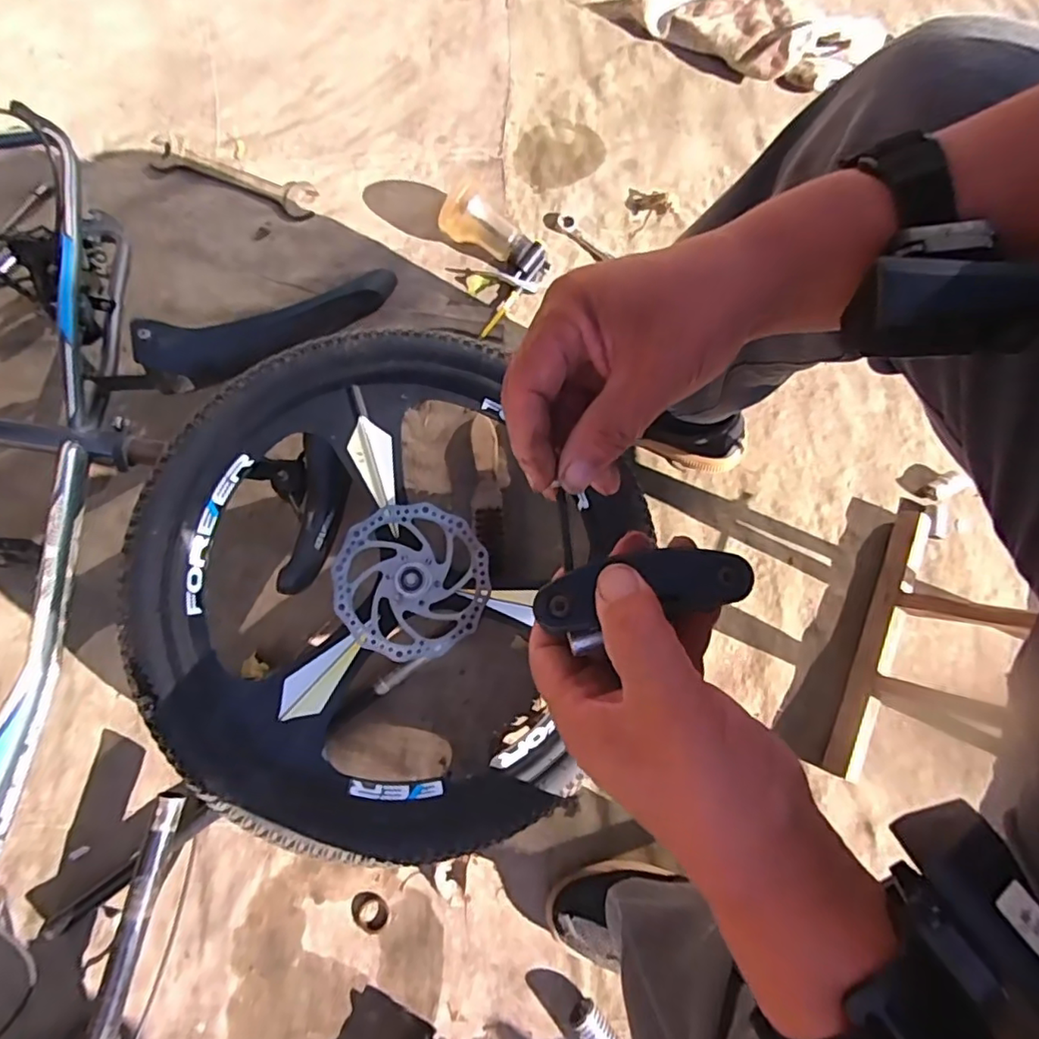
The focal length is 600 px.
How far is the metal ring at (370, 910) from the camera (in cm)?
67.5
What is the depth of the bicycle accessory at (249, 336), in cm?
73.6
